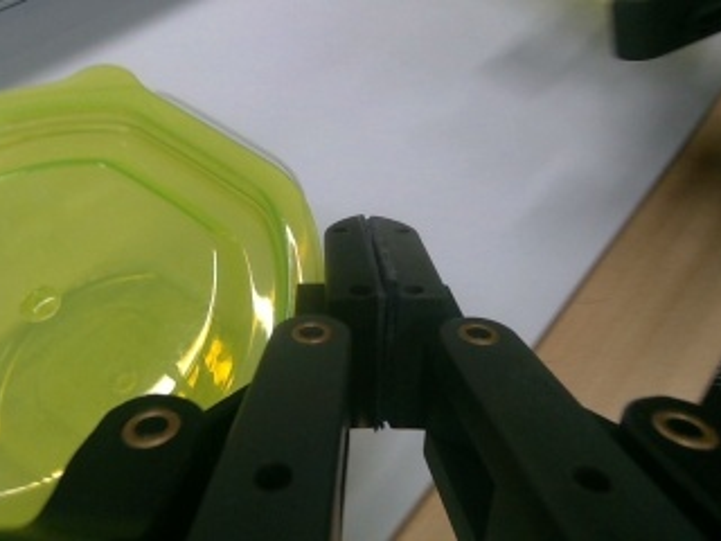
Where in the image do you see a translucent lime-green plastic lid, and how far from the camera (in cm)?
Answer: <48, 305>, 14.1 centimeters
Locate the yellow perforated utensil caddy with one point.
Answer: This photo doesn't show any yellow perforated utensil caddy.
